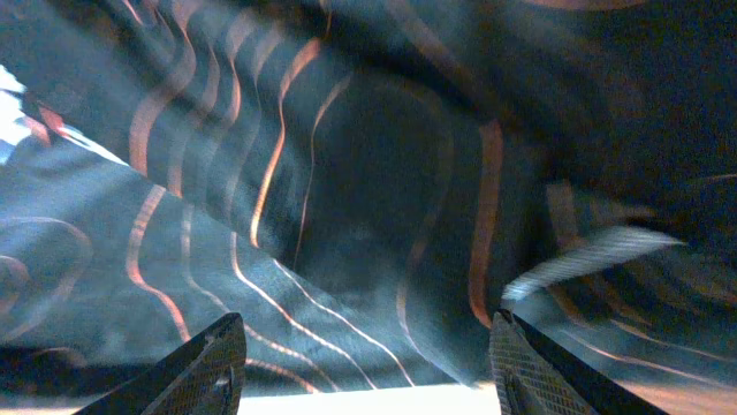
Required end-effector translation to the fabric at (382, 148)? Answer: Right by 0.2 in, up by 1.6 in and forward by 1.5 in
